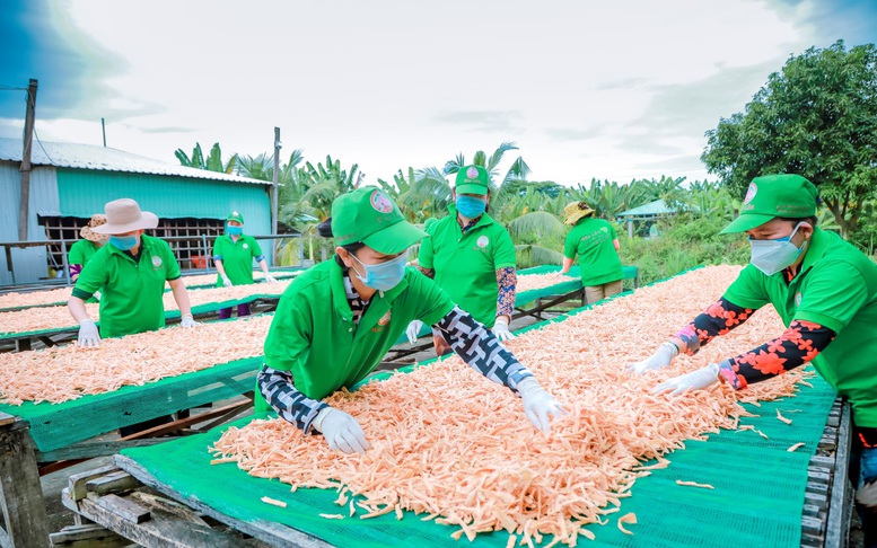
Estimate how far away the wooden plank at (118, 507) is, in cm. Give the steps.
Endpoints: (95, 496), (145, 521)
Physical span ≈ 15.2 cm
Span in pixels = √((145 − 95)² + (521 − 496)²) = 56 px
Focal length ≈ 510 px
Depth = focal length × physical span / span in pixels = 510 × 15.2 / 56 = 138.4 cm
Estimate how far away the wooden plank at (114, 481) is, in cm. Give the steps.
Endpoints: (87, 490), (136, 479)
Physical span ≈ 14.9 cm
Span in pixels = √((136 − 87)² + (490 − 479)²) = 50 px
Depth = focal length × physical span / span in pixels = 510 × 14.9 / 50 = 152.0 cm
